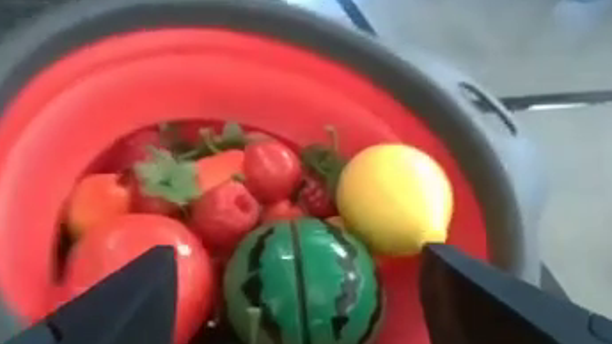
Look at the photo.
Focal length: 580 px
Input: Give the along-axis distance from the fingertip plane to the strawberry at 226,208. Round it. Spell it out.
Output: four inches
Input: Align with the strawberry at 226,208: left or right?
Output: left
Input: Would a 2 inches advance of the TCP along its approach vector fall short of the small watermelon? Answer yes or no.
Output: yes
